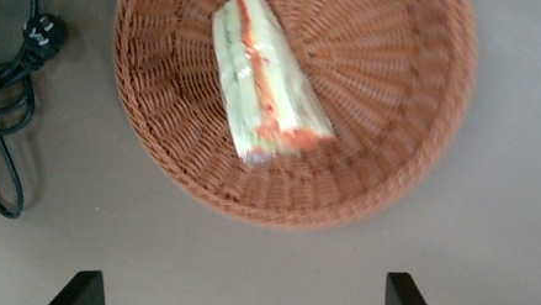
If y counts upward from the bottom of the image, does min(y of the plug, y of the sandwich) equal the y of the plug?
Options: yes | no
no

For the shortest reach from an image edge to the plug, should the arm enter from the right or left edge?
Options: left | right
left

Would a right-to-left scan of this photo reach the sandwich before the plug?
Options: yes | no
yes

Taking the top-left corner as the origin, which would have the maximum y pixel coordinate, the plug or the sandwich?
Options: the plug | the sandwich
the sandwich

